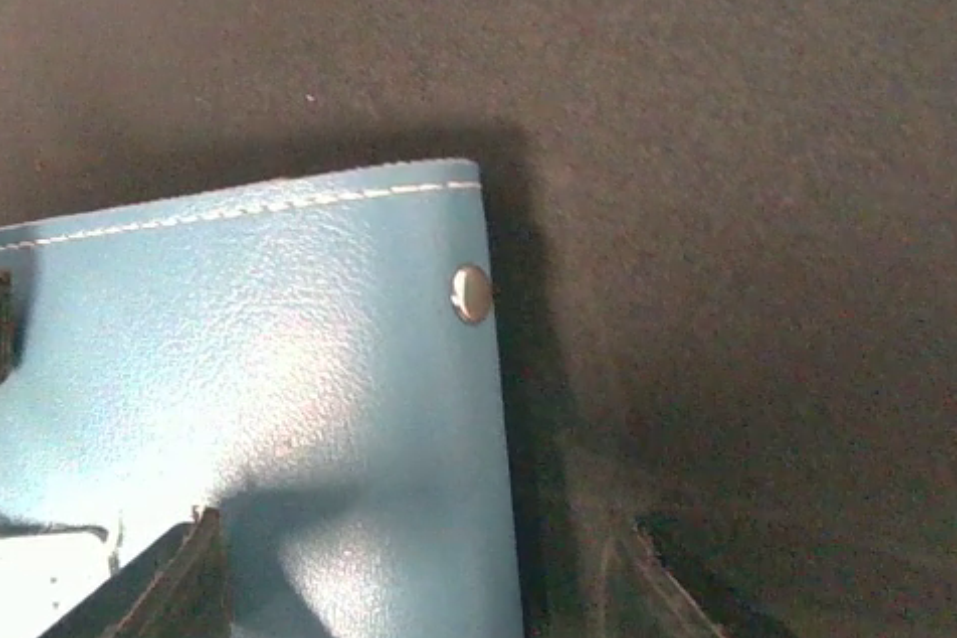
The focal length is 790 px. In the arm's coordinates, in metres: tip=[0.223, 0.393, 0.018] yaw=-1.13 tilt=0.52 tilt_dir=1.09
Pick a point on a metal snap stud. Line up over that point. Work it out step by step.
Metal snap stud: at (473, 290)
Where the gripper would land: (418, 562)
Offset right in the picture ≈ 0.008 m
Offset up in the picture ≈ 0.033 m
Picture right, in the arm's axes = (cos(yaw), sin(yaw)) = (cos(-1.13), sin(-1.13)) = (0.427, -0.904)
Picture up, in the arm's axes = (-sin(yaw), cos(yaw)) = (0.904, 0.427)
Move = offset right × picture right + offset up × picture up = 0.008 × (0.427, -0.904) + 0.033 × (0.904, 0.427) = (0.033, 0.007) m
New position = tip + move = (0.223, 0.393) + (0.033, 0.007) = (0.256, 0.400) m
Distance to move = √(0.033² + 0.007²) = 0.034 m
Lined up to begin with (within 0.02 m)? 0.034 ≥ 0.02, so no
